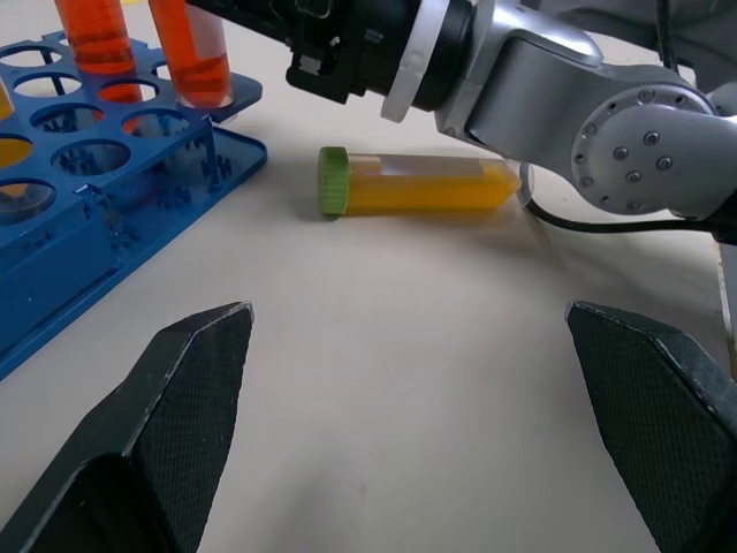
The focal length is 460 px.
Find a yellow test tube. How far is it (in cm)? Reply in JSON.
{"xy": [415, 186], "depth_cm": 23.2}
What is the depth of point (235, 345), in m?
0.09
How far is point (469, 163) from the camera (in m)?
0.24
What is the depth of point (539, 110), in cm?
18.5
